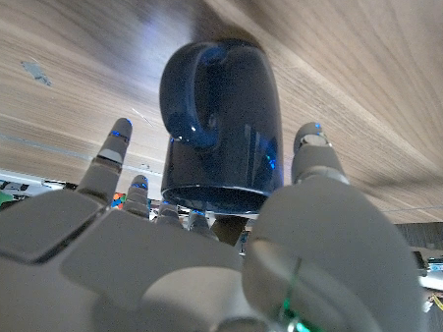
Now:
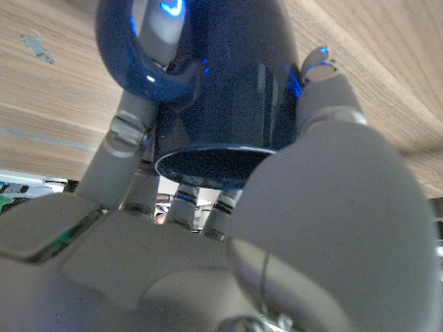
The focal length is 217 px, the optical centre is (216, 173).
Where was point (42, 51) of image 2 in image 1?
[40, 75]
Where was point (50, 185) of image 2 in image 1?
[49, 184]
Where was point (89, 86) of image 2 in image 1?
[85, 106]
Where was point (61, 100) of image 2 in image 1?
[58, 115]
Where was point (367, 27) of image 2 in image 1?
[344, 74]
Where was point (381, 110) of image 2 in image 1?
[365, 143]
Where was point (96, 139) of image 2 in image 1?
[92, 150]
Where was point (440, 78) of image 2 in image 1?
[419, 119]
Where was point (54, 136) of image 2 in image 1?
[52, 144]
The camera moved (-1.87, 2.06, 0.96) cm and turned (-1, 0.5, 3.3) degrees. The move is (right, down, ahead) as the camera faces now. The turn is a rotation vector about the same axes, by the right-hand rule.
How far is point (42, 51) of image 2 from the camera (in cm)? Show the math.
In image 1: (40, 75)
Lens distortion: small, but non-square pixels can throw off triangulation
Depth: about 19.4 cm
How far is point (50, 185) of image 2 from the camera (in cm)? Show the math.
In image 1: (49, 184)
Lens distortion: small
Corrected for the turn = (49, 184) rotated by (1, -0.5, -3.3) degrees = (47, 190)
Parallax in y = 190 - 185 = 5 px, too small to triangulate
Depth: about 63.1 cm
